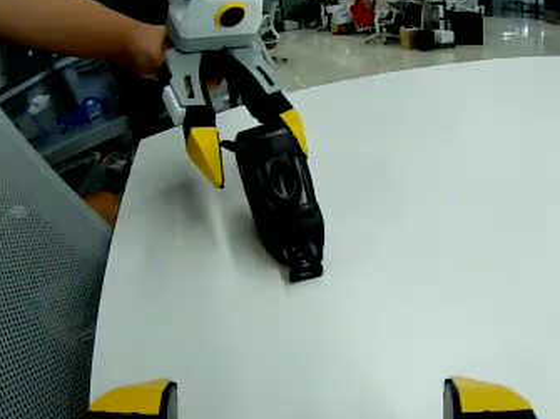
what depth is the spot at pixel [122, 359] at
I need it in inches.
Maybe 8 in.

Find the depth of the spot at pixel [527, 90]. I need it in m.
About 0.48 m from the camera.

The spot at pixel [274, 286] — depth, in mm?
The depth is 240 mm.

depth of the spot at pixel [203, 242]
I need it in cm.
30 cm or so.

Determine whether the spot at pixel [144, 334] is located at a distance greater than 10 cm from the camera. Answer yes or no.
yes

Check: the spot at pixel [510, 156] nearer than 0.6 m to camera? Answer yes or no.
yes

